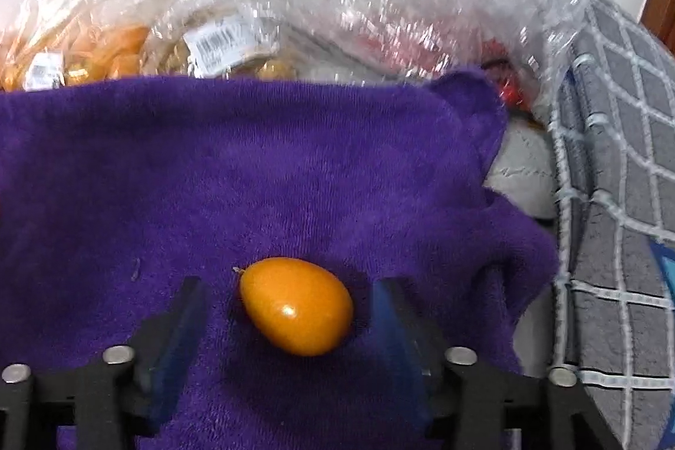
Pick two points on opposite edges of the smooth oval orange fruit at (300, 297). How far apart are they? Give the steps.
Real size ≈ 3.0 cm
Edge pixels: (264, 334), (327, 271)
Apparent size = sqrt((327 - 264)^2 + (334 - 271)^2) = 89 px
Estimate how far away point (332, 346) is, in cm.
11.1
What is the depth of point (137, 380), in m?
0.07
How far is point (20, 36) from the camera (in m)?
0.25
